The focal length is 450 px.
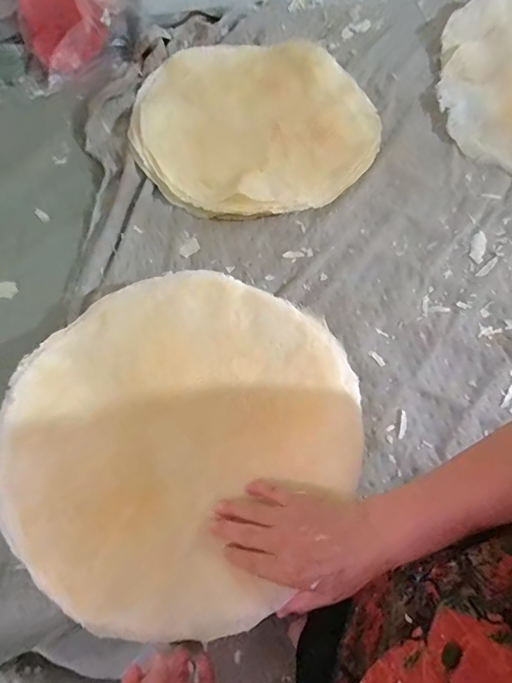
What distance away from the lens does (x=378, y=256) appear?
667mm

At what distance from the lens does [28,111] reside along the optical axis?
0.757 m

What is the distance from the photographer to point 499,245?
26.91 inches

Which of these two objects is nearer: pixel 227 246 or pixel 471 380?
pixel 471 380

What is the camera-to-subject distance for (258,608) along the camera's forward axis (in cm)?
41.5

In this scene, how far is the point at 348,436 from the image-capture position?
19.22 inches

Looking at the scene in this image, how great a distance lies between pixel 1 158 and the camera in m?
0.721

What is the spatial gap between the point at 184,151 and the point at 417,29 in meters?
0.548

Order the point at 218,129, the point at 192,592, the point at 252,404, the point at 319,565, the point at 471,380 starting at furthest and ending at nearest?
the point at 218,129, the point at 471,380, the point at 252,404, the point at 192,592, the point at 319,565

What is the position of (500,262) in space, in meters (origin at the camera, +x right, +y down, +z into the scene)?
(0.362, -0.117, 0.672)

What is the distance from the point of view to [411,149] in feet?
2.496

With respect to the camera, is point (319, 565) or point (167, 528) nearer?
point (319, 565)

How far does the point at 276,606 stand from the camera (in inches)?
16.36

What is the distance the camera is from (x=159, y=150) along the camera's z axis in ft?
2.312

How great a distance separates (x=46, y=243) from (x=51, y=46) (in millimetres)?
370

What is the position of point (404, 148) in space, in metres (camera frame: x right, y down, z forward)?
(0.249, -0.323, 0.760)

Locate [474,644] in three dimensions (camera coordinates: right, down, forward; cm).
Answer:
(11.3, 15.7, 23.5)

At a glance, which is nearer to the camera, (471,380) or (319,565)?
(319,565)

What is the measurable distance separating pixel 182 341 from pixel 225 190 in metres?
0.278

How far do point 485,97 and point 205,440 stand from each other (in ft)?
2.401

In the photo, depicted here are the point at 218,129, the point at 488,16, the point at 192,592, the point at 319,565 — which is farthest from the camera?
the point at 488,16

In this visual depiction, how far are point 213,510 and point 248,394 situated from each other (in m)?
0.127

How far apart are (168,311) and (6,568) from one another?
330mm
